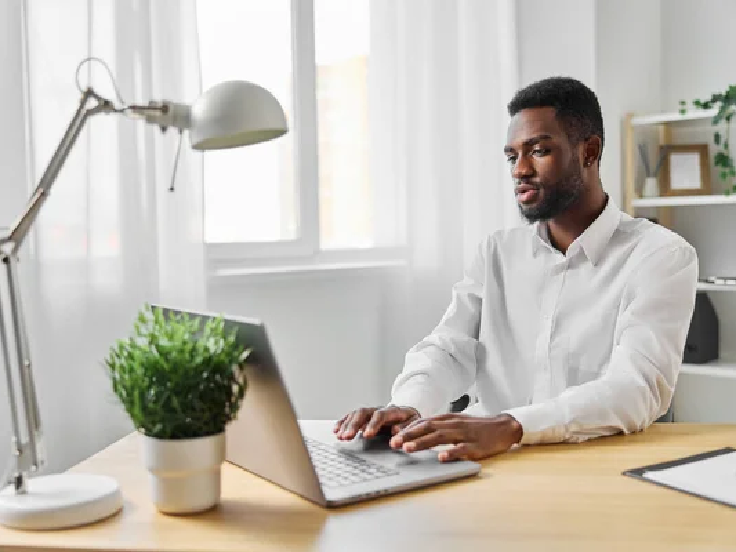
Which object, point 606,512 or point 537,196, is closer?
point 606,512

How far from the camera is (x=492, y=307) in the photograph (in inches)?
80.7

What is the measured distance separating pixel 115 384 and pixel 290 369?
5.71 ft

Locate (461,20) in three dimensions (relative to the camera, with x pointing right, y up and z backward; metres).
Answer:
(0.33, 0.91, -3.16)

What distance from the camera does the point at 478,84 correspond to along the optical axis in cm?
315

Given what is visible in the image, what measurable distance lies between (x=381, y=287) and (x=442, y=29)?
0.92 meters

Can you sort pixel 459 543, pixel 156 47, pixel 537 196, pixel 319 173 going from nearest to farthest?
pixel 459 543
pixel 537 196
pixel 156 47
pixel 319 173

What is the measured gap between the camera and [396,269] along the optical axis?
3.03 meters

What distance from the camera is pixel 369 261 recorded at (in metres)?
3.09

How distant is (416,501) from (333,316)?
5.84 feet

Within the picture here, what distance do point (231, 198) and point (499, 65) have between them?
44.4 inches

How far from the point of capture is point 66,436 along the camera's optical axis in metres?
2.17

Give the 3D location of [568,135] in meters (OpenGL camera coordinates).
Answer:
(0.45, 0.32, -2.01)

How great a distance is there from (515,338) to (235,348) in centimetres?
108

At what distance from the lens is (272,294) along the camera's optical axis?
2.73m

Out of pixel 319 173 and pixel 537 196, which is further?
pixel 319 173

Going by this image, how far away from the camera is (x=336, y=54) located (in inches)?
119

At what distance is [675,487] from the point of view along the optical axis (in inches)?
45.0

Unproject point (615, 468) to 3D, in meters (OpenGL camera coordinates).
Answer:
(0.35, -0.27, -1.25)

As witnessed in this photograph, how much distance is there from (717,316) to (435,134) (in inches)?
52.5

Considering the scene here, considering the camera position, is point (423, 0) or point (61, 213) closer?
point (61, 213)

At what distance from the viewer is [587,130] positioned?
2050 mm

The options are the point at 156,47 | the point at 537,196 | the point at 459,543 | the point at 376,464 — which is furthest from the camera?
the point at 156,47
